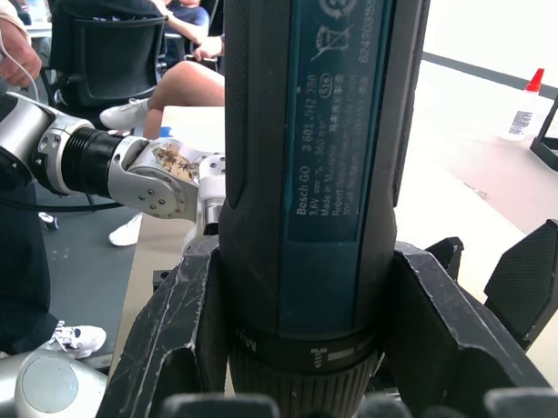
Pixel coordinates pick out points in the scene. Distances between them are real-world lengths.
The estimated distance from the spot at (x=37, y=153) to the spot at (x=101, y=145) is 4.9 centimeters.
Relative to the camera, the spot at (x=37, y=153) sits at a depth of 27.5 centimeters.
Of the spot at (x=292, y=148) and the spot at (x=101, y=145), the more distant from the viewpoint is the spot at (x=101, y=145).
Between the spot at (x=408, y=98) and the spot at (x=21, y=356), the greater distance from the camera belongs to the spot at (x=21, y=356).
